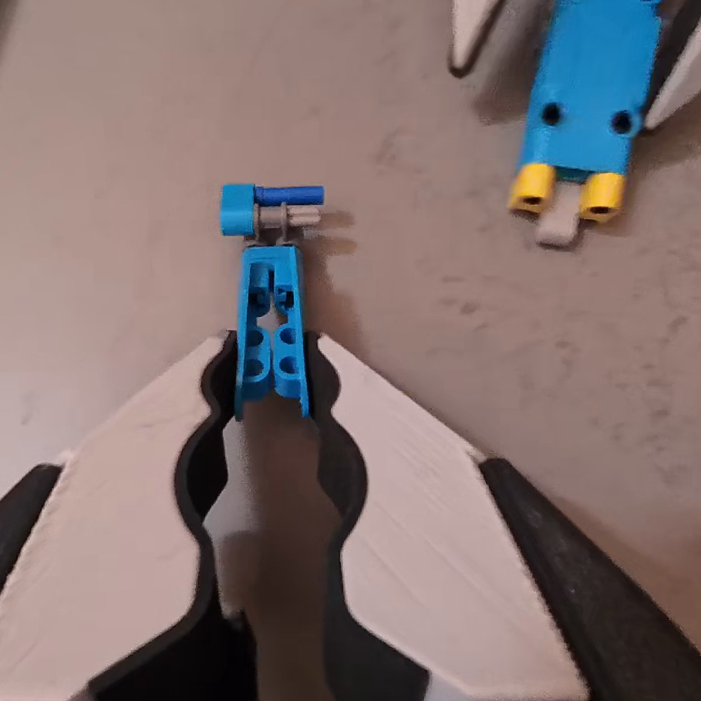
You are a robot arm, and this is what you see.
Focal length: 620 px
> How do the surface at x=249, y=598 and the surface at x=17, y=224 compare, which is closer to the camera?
Looking at the surface at x=249, y=598 and the surface at x=17, y=224, what sits nearer the lens is the surface at x=249, y=598.
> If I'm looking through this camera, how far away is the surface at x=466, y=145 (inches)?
Measured from the camera, the surface at x=466, y=145 is 7.0 in away.
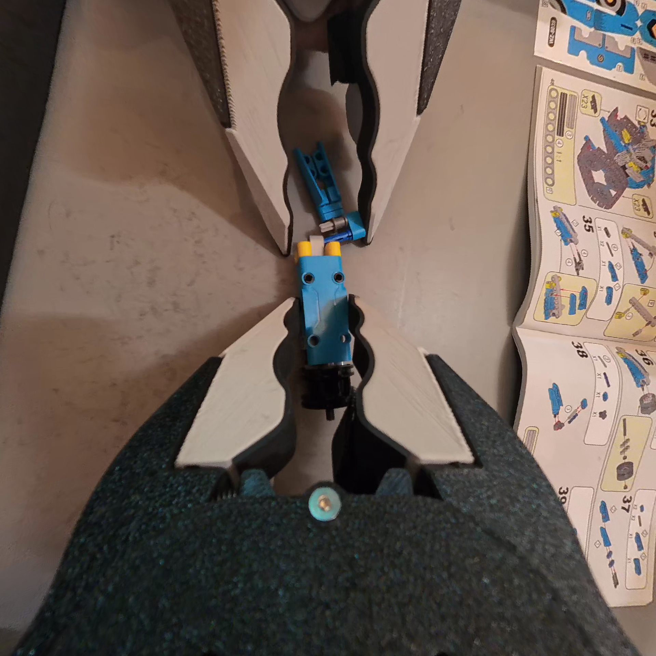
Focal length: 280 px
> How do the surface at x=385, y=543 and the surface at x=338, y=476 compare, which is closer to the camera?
Looking at the surface at x=385, y=543 and the surface at x=338, y=476, what sits nearer the lens is the surface at x=385, y=543.
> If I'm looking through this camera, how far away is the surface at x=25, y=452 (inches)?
Measured from the camera, the surface at x=25, y=452 is 5.5 in away.
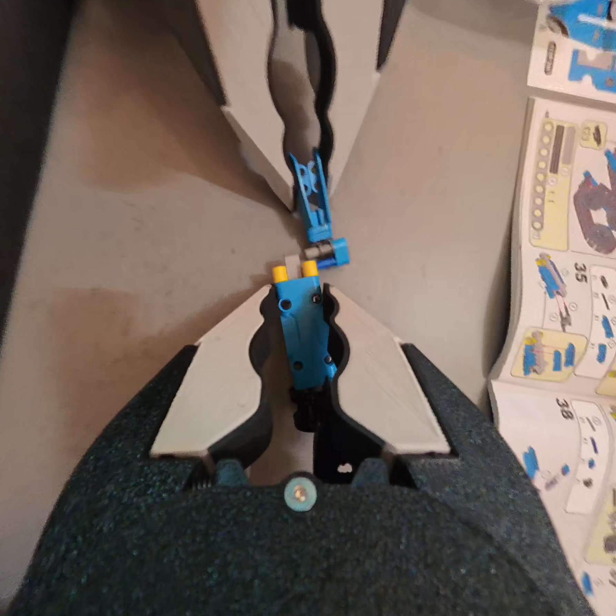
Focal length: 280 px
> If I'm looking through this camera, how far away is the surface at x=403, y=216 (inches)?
Measured from the camera, the surface at x=403, y=216 is 7.0 in away.
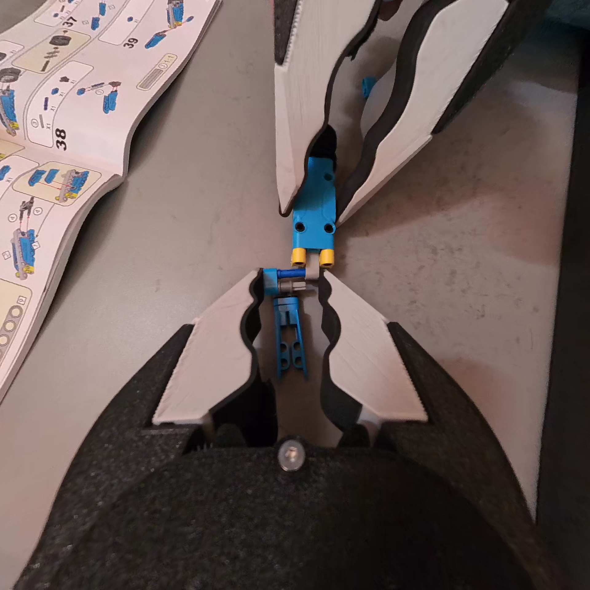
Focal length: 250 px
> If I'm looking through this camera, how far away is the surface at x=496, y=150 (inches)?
Measured from the camera, the surface at x=496, y=150 is 7.2 in away.
